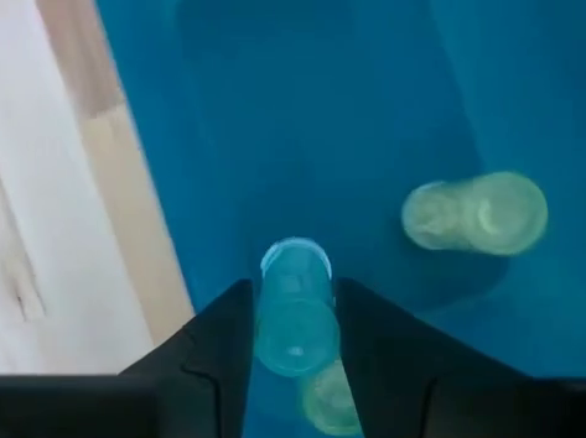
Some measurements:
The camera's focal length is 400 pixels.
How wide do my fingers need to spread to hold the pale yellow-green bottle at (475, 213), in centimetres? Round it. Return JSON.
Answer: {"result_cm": 2}
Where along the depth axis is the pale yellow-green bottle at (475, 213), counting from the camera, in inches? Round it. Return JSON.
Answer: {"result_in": 4}
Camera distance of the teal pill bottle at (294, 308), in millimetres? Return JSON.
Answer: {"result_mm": 93}
